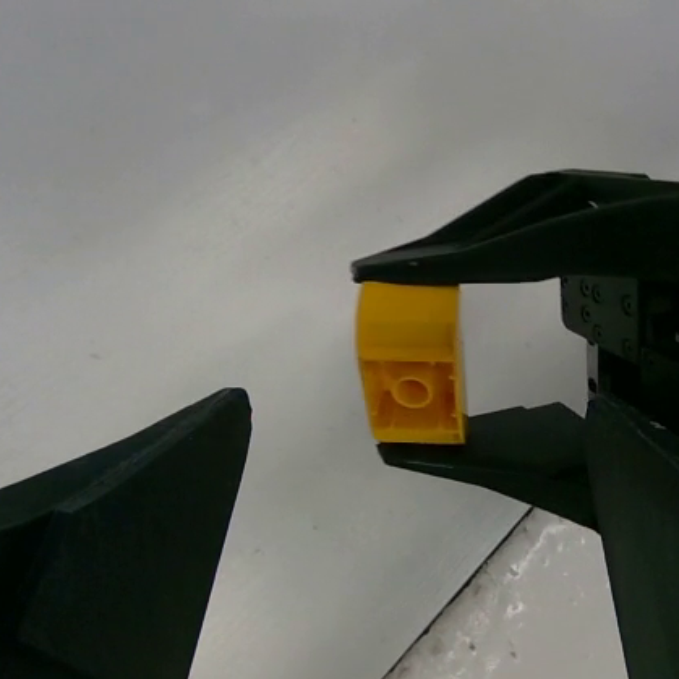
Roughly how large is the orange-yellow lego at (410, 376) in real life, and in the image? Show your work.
Real size ≈ 5.2 cm
Endpoints: (406, 287), (414, 440)
Size in the image = √((414 − 406)² + (440 − 287)²) = 153 px
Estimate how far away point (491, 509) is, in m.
0.441
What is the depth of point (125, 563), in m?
0.092
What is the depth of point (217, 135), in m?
0.354
